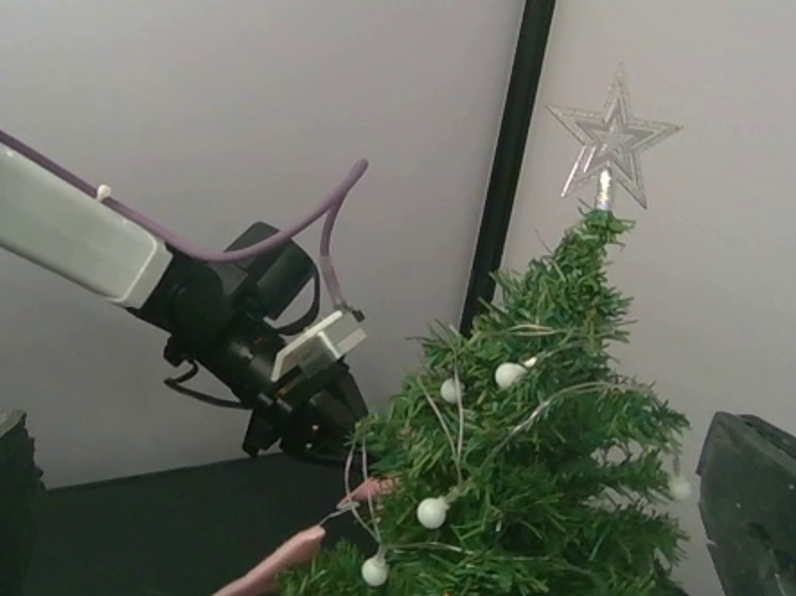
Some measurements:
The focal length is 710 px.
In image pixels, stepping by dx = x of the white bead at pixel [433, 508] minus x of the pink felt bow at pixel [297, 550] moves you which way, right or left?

Right.

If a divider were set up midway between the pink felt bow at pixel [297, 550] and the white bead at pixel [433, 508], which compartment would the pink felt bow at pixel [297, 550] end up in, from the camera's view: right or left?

Left.

